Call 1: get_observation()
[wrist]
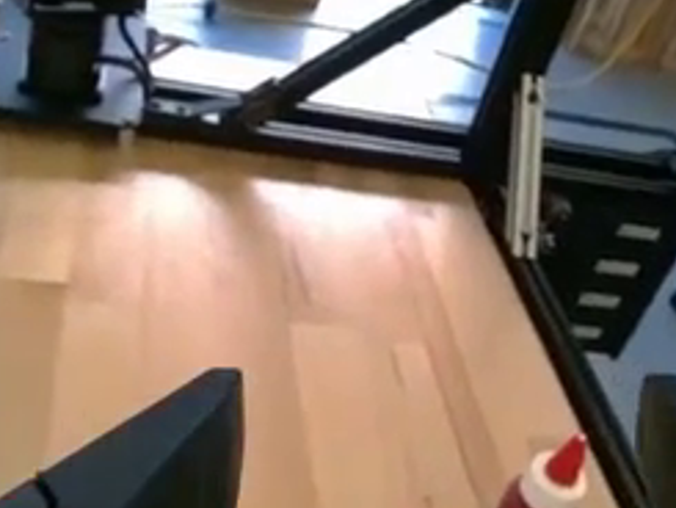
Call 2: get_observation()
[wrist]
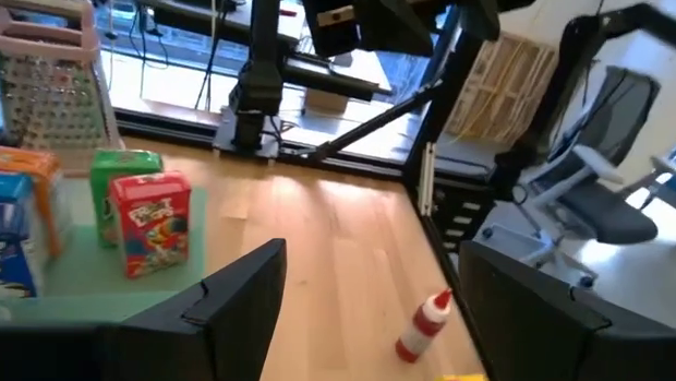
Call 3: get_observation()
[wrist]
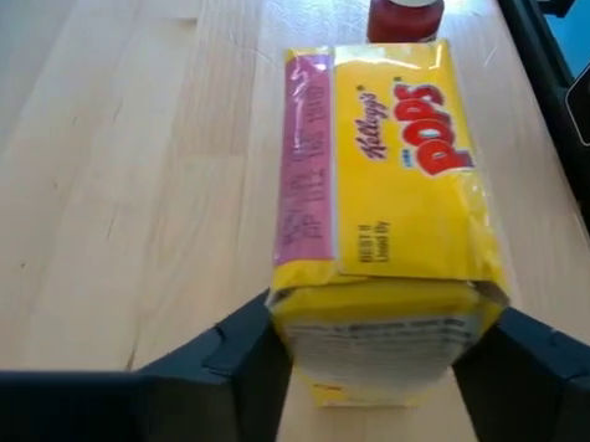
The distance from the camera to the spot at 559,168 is 22.7 centimetres.
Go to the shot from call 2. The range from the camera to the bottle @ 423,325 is 40.1 centimetres.
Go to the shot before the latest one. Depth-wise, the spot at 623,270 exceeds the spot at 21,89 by 189.9 centimetres.
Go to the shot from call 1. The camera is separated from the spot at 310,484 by 48.7 centimetres.
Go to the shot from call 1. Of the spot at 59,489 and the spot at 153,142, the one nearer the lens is the spot at 59,489.
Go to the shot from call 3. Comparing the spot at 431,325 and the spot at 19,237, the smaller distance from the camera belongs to the spot at 431,325.
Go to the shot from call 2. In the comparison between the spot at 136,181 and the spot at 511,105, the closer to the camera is the spot at 136,181.
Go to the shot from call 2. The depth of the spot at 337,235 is 60.0 centimetres.
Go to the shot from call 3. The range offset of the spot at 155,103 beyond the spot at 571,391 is 21.1 centimetres.
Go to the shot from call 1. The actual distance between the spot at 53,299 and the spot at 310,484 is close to 19.8 centimetres.
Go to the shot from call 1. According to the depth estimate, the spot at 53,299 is 55.1 centimetres from the camera.
